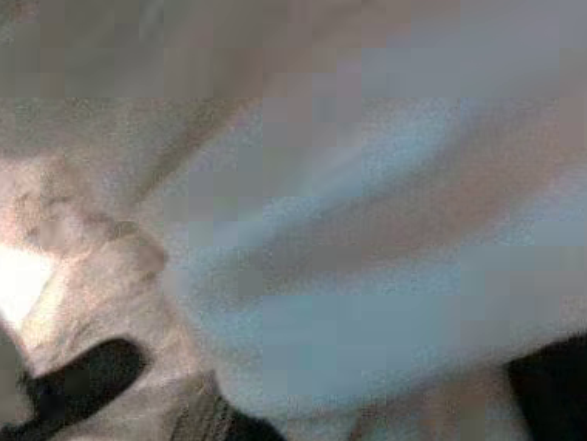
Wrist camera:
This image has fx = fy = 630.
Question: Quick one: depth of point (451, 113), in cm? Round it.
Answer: 6cm

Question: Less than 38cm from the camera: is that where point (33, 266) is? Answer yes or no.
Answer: no

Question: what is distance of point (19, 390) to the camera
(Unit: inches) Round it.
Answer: 23in

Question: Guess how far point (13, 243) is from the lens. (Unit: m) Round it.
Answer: 0.82m

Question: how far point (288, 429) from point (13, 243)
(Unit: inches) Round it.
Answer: 33in

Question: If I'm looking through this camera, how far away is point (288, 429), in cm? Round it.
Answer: 6cm

